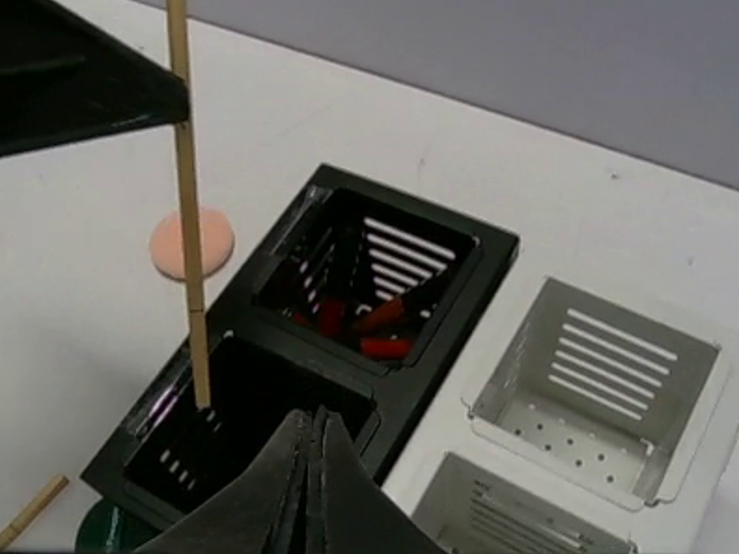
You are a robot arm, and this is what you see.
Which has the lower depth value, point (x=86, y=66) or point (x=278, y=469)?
Point (x=278, y=469)
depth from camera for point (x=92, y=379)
460 mm
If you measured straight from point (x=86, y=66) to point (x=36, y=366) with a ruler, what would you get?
291 mm
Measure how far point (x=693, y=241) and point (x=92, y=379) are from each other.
397 mm
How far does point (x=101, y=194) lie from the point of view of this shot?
551 mm
